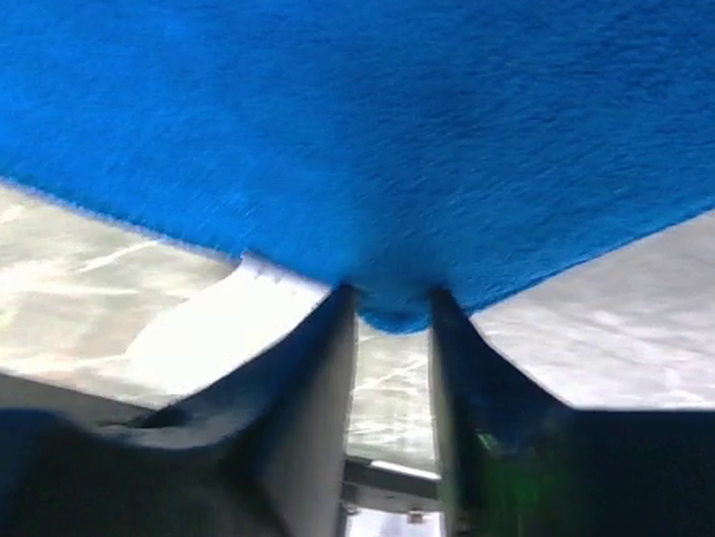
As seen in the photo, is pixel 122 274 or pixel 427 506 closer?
pixel 122 274

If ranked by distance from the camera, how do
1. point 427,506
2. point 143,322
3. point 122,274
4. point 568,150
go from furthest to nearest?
1. point 427,506
2. point 143,322
3. point 122,274
4. point 568,150

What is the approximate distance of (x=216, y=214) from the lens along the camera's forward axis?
12.7cm

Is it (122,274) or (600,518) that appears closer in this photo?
(600,518)

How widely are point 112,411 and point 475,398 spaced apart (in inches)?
9.29

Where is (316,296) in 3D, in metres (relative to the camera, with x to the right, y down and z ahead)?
(-0.009, 0.006, 0.153)

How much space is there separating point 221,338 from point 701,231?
0.134m

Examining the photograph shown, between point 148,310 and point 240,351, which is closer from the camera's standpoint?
point 148,310

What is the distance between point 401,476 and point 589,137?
0.298 meters

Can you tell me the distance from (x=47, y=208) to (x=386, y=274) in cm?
7.1

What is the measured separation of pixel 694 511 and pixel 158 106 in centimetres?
9.2

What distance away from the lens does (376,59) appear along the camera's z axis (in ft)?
0.277

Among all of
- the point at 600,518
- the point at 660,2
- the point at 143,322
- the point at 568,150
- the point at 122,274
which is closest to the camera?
the point at 600,518

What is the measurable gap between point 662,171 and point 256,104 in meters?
0.063

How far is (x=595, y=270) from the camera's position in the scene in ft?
0.430

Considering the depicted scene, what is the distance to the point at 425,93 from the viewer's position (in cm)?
8.8

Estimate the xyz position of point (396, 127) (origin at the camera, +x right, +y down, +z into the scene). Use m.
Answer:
(0.006, -0.021, 0.096)

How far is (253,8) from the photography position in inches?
3.15

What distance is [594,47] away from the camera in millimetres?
77

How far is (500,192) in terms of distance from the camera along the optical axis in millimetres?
106

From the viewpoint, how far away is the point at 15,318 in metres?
0.198

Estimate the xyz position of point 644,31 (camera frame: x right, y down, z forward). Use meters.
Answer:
(0.035, -0.029, 0.073)

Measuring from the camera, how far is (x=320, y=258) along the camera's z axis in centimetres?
13.6
